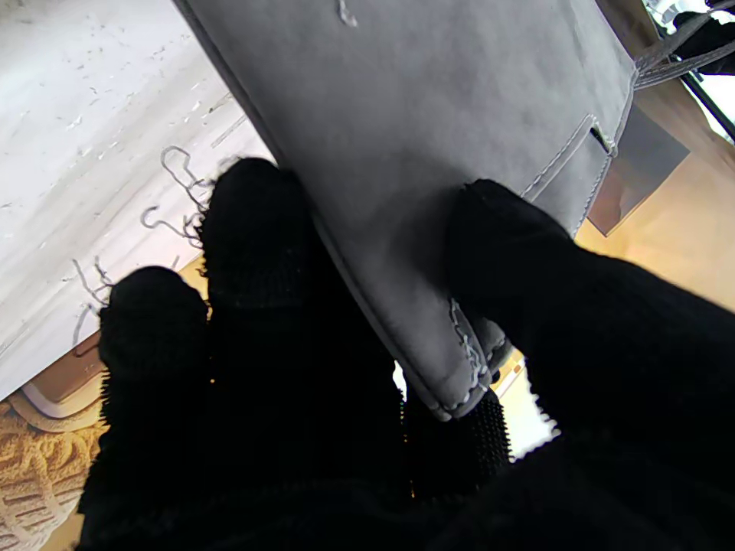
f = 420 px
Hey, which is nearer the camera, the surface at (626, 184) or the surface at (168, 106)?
surface at (168, 106)
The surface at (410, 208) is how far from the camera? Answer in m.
0.104
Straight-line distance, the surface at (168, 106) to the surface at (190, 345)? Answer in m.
0.198
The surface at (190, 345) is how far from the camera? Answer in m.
0.084
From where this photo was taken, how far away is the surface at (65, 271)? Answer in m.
0.298
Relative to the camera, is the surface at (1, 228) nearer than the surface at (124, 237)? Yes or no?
yes
